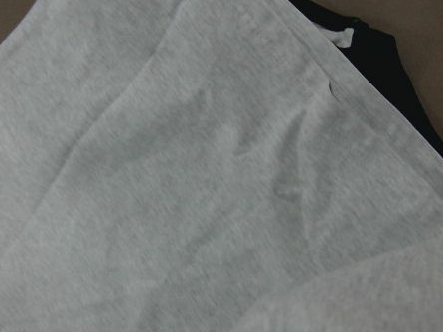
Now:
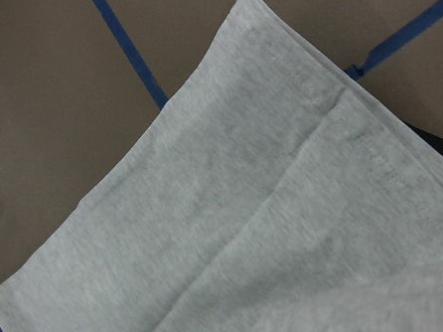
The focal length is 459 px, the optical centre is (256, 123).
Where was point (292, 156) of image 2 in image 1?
[170, 16]
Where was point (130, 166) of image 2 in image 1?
[25, 32]
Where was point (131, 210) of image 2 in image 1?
[27, 74]
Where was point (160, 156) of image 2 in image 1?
[52, 21]
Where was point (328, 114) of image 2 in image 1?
out of view
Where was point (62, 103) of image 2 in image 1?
out of view
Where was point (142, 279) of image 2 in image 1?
[38, 138]
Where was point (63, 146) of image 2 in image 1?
out of view
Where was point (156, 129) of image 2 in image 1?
out of view
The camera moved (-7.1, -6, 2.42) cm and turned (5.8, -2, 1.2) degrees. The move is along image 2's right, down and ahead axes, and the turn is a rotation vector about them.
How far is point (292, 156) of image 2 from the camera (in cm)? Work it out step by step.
Match in image 1: (170, 16)
Lens distortion: small
Without the rotation = (170, 16) rotated by (-5.8, 2, -1.2) degrees = (186, 66)
Disparity in x = 186 - 292 = -106 px
Pixels from centre = 186 - 256 = -70 px
Depth = (focal length * move right - pixels from centre * move ahead) / disparity = (459 * (-7.1) - (-70) * 2.42) / (-106) = (-3258.9 - (-169.4)) / (-106) = -3089.5 / (-106) = 29.1 cm
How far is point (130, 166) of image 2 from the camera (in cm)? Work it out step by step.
Match in image 1: (25, 32)
Lens distortion: small
Without the rotation = (25, 32) rotated by (-5.8, 2, -1.2) degrees = (46, 85)
Disparity in x = 46 - 130 = -84 px
Pixels from centre = 46 - 256 = -210 px
Depth = (focal length * move right - pixels from centre * move ahead) / disparity = (459 * (-7.1) - (-210) * 2.42) / (-84) = (-3258.9 - (-508.2)) / (-84) = -2750.7 / (-84) = 32.7 cm
